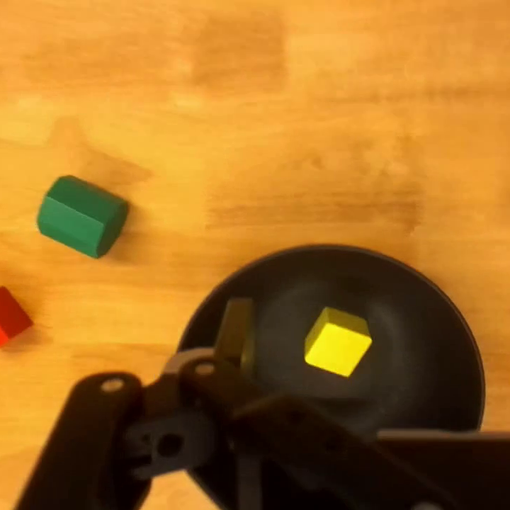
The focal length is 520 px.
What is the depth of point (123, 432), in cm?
9.8
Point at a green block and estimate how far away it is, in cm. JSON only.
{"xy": [81, 218], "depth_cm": 29.6}
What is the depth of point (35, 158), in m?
0.327
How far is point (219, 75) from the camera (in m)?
0.311
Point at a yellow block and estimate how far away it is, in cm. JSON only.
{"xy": [336, 344], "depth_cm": 31.4}
